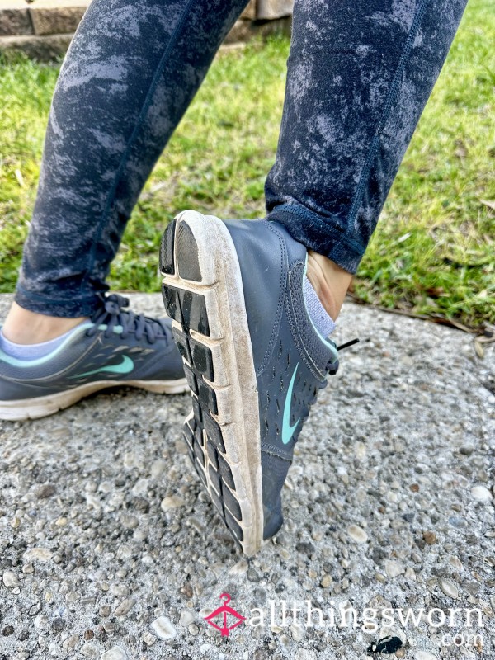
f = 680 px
Which of the two, the sneaker at (244, 360) or the leggings cuff at (57, 304), is further from the camera?
A) the sneaker
B) the leggings cuff
Answer: B
Which one's nearer, the mesh shoe upper at (280, 347) or pixel (140, 332)?
A) the mesh shoe upper at (280, 347)
B) pixel (140, 332)
Answer: A
Checking: how far is pixel (93, 446) from my camera right now?
A) 119 cm
B) 65 cm
Answer: B
Do you think pixel (254, 400) or pixel (64, 229) is closer to the camera?
A) pixel (64, 229)
B) pixel (254, 400)
Answer: B
How far would I have to move to get from the leggings cuff at (57, 304) to the shoe sole at (217, 370) in a straight line?
A) 23 cm
B) 35 cm
C) 10 cm
D) 15 cm
Answer: A
Estimate how far from the lens the white sock at (317, 310) is.
A) 96 cm
B) 52 cm
Answer: B
distance camera the shoe sole at (217, 370)
A) 47 cm
B) 23 cm
C) 11 cm
Answer: A
Measure the mesh shoe upper at (280, 347) to the white sock at (317, 310), straight line.
A) 4 cm
B) 6 cm
C) 9 cm
Answer: A
